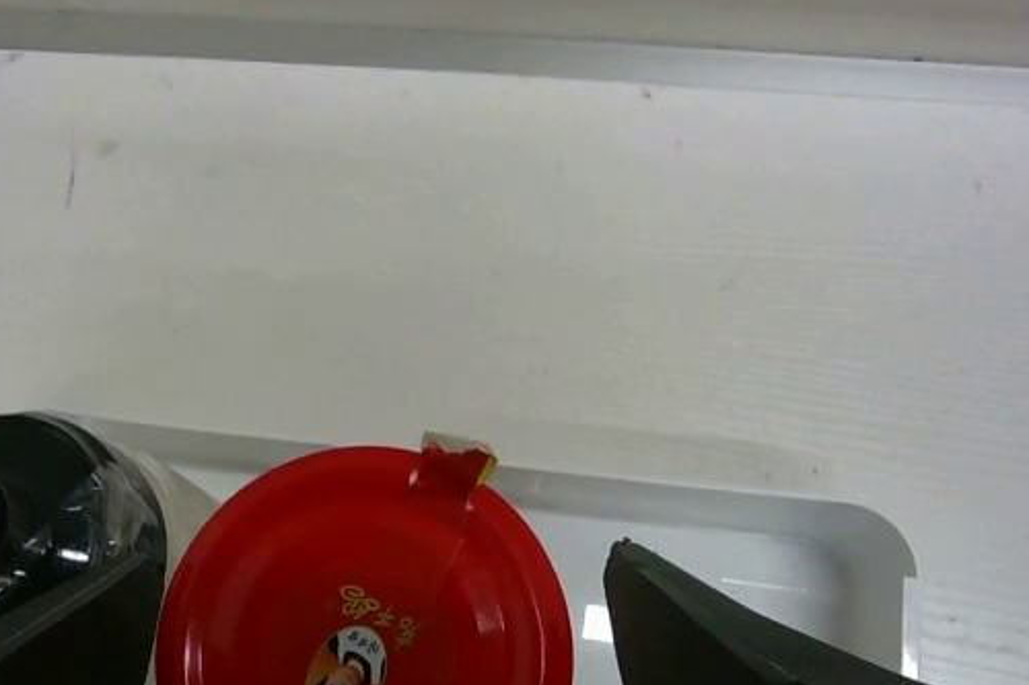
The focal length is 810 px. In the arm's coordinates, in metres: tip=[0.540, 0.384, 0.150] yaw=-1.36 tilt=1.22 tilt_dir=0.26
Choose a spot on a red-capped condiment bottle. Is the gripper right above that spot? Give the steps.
Red-capped condiment bottle: pixel (365, 653)
Going straight down, the gripper lands at: (379, 568)
Offset right in the picture ≈ 0.001 m
Offset up in the picture ≈ -0.018 m
Picture right, in the arm's axes = (cos(yaw), sin(yaw)) = (cos(-1.36), sin(-1.36)) = (0.209, -0.978)
Picture up, in the arm's axes = (-sin(yaw), cos(yaw)) = (0.978, 0.209)
Move = offset right * picture right + offset up * picture up = 0.001 * (0.209, -0.978) + (-0.018) * (0.978, 0.209) = (-0.017, -0.005) m
New position = tip + move = (0.540, 0.384) + (-0.017, -0.005) = (0.523, 0.379) m
Length of the move = sqrt((-0.017)^2 + (-0.005)^2) = 0.018 m
Lined up (within 0.02 m)? 0.018 < 0.02, so yes
